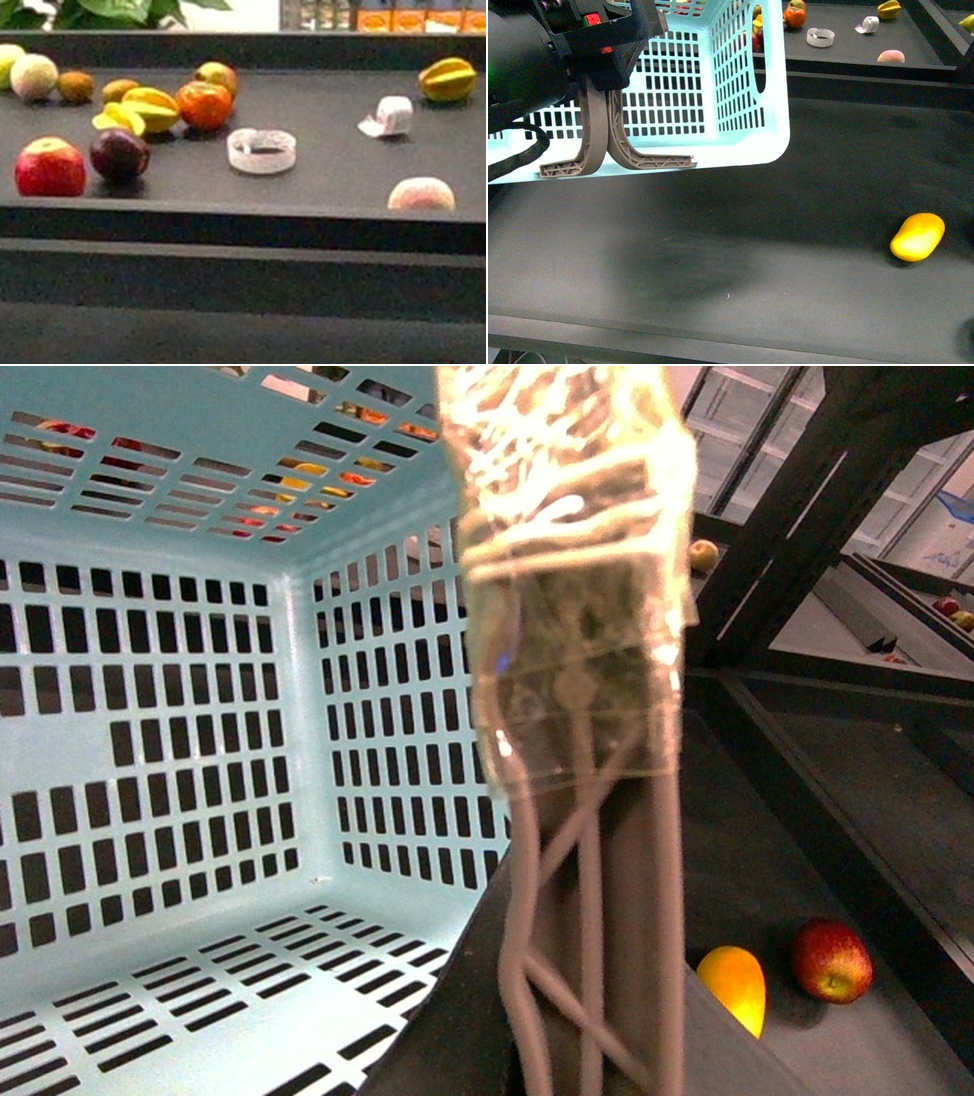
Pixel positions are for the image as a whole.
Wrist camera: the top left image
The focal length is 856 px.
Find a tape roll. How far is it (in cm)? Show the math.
Position in the image: (262, 150)
Endpoints: (228, 153), (296, 153)
Span in pixels = 296 - 228 = 68 px
Physical span ≈ 9.7 cm
Distance = focal length * physical span / span in pixels = 856 * 9.7 / 68 = 122.1 cm
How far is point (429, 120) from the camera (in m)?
1.349
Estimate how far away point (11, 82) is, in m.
1.455
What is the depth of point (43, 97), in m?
1.454
